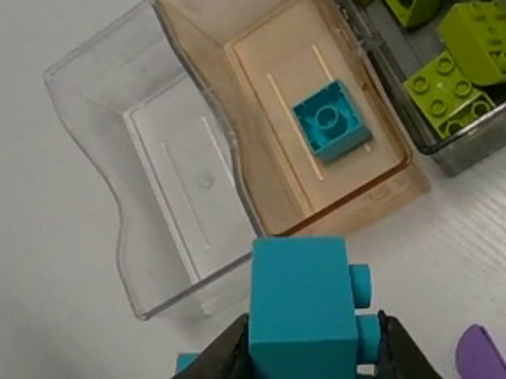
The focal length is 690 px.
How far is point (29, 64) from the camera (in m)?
0.480
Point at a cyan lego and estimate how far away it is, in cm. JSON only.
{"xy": [327, 117], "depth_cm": 38.5}
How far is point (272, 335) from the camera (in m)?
0.122
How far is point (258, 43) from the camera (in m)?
0.424
